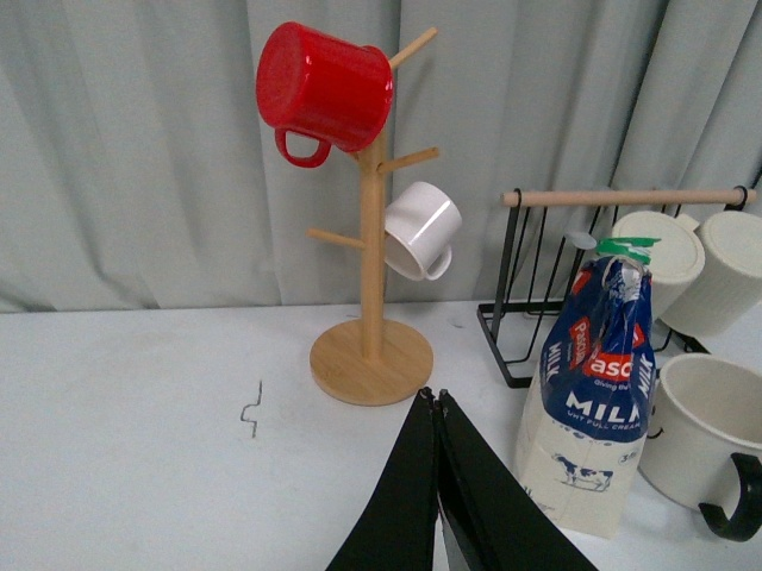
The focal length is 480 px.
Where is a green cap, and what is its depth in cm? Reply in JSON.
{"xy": [636, 249], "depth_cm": 27.0}
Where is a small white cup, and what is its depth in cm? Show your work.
Location: (424, 219)
Opposite edges: (407, 277), (432, 186)
Size in the image = √((432 − 407)² + (277 − 186)²) = 94 px
Physical size ≈ 8.8 cm
Depth = focal length × physical size ÷ size in the image = 480 × 8.8 ÷ 94 = 44.9 cm
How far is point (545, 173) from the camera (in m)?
0.496
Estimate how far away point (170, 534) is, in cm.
33.6
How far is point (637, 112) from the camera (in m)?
0.462
